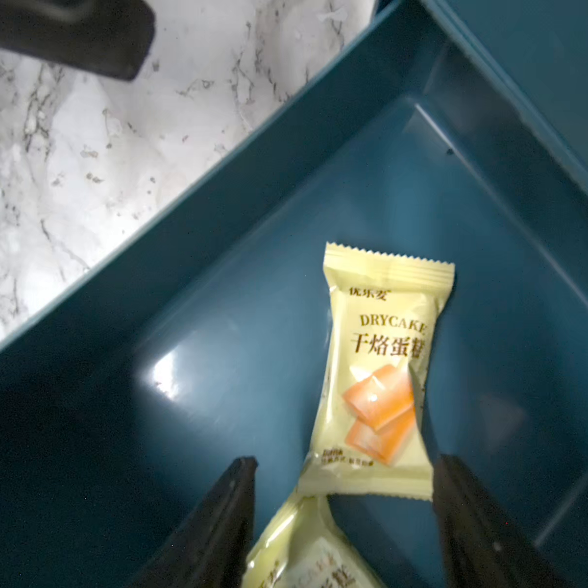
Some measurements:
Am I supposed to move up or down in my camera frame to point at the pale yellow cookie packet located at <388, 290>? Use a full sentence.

The gripper, to aim squarely at the pale yellow cookie packet located at <388, 290>, must move in the image up.

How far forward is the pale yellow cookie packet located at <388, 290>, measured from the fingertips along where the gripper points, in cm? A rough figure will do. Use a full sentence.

The forward offset of the pale yellow cookie packet located at <388, 290> from the gripper's fingertips along the gripper's pointing direction is 6 centimetres.

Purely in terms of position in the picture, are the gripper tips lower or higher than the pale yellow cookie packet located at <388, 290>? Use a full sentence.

The gripper tips are lower in the picture.

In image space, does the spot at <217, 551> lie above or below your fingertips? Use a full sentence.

The spot at <217, 551> appears below the fingertips in the 2D image.

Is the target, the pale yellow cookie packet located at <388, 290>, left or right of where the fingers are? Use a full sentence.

To bring the tool in line with the pale yellow cookie packet located at <388, 290>, nudge it right.

